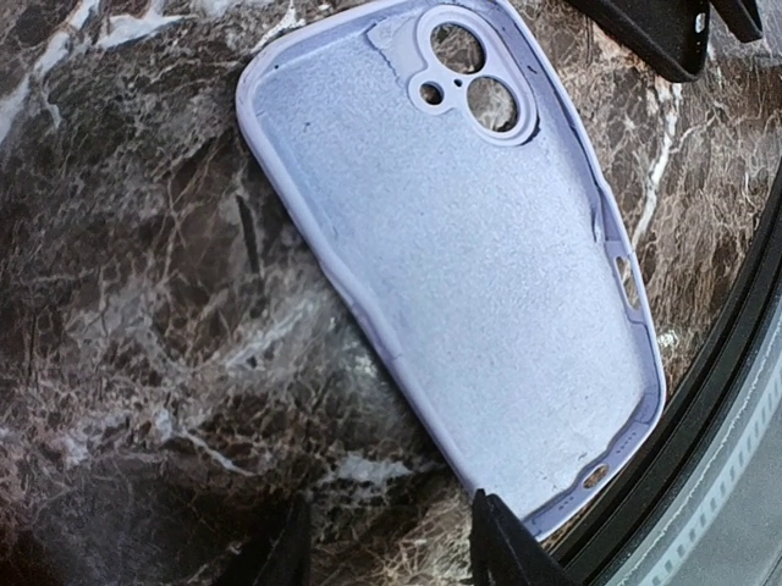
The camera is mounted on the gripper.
> How would you describe where the phone case located at (471, 243) is, relative to the fingers, on all three gripper axes?
1.9 centimetres to the right, 5.8 centimetres up, 3.2 centimetres forward.
